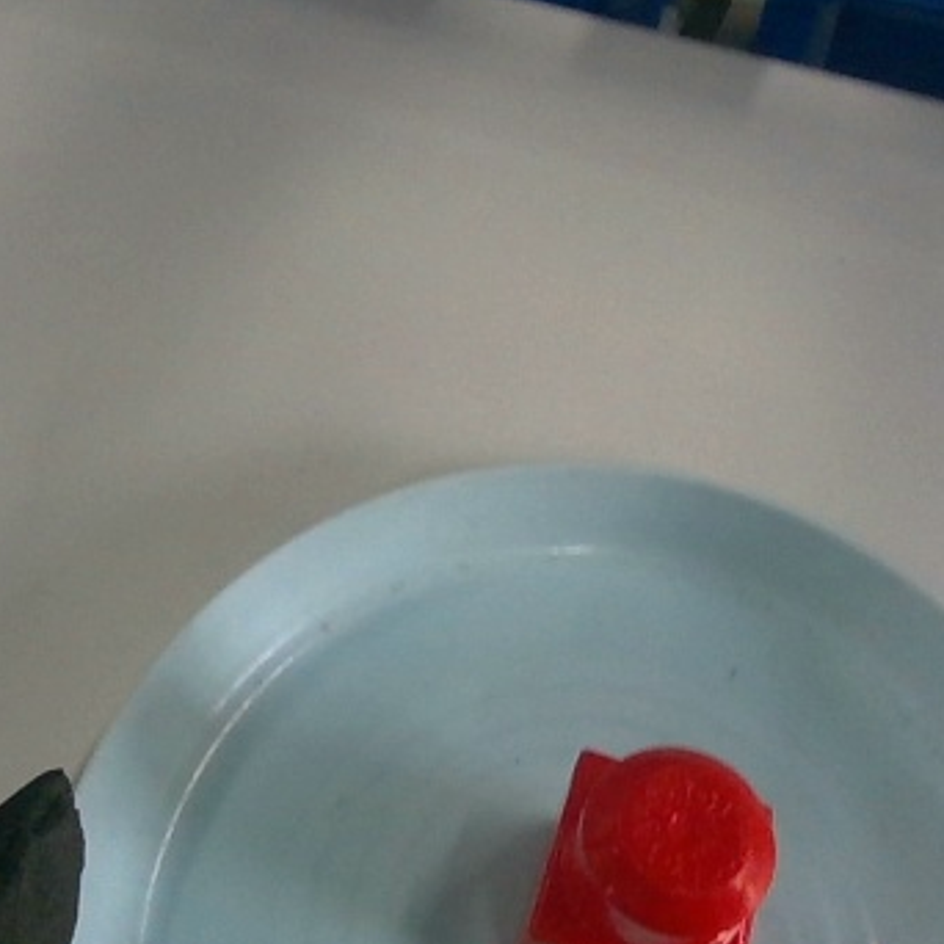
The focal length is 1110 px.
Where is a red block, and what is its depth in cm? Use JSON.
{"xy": [652, 881], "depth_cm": 15.0}
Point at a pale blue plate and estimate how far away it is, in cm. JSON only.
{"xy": [343, 793], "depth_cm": 21.0}
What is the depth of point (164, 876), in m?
0.199
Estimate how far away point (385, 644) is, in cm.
22.6
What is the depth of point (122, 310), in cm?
28.1
